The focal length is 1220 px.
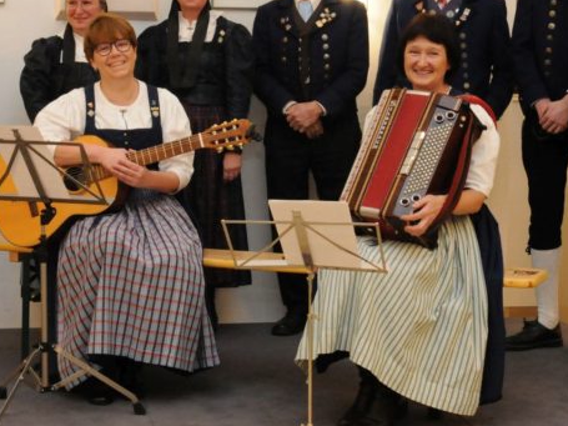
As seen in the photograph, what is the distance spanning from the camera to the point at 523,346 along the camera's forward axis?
4.73 meters

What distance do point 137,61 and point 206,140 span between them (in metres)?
1.08

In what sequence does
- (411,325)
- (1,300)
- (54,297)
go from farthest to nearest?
(1,300)
(54,297)
(411,325)

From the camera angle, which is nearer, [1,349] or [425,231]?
[425,231]

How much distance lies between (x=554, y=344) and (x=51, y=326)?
6.39 feet

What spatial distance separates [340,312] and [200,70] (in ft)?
5.07

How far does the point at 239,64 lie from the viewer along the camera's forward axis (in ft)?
15.8

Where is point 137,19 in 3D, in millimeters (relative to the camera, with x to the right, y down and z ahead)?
(-619, -820, 5146)

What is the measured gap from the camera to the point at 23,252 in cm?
405

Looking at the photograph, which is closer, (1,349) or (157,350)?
(157,350)

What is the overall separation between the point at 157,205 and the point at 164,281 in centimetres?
35

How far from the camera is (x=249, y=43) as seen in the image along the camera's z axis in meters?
4.89

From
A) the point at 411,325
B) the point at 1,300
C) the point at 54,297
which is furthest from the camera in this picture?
the point at 1,300

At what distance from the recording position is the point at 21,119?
16.6 feet

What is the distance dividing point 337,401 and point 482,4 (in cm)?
178

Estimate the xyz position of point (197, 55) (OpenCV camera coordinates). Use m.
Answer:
(-0.34, -0.62, 4.81)

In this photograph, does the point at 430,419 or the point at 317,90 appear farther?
the point at 317,90

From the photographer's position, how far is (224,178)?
495 centimetres

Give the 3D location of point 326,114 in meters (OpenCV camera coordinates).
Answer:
(0.17, -0.39, 4.85)

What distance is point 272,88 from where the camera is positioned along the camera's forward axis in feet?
16.1

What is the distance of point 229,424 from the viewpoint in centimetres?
364

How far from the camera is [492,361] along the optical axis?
373cm

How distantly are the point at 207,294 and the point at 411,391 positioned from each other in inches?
64.4
